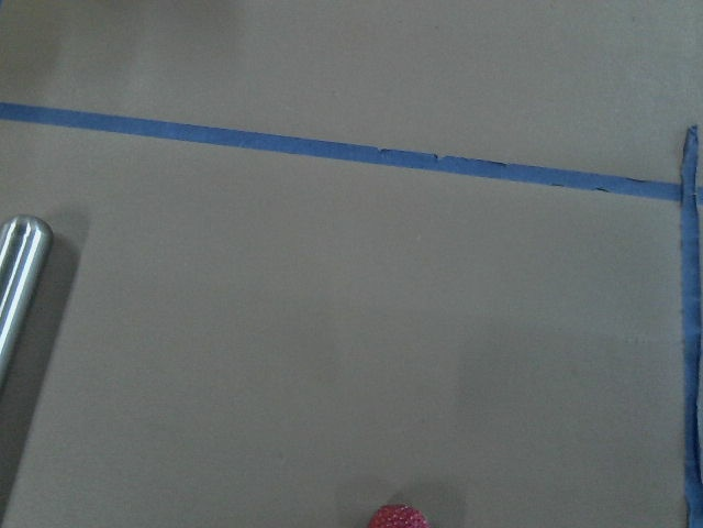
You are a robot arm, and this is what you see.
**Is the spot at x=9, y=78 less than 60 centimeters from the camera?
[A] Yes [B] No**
A

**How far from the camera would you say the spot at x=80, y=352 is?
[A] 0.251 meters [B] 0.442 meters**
A

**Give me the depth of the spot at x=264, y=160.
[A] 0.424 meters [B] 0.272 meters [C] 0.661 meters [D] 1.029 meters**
B

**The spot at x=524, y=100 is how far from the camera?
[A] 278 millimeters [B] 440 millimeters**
A

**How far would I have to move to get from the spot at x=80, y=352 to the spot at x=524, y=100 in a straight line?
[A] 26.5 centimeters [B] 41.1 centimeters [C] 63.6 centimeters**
A

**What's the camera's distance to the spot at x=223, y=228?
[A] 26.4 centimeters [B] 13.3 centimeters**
A

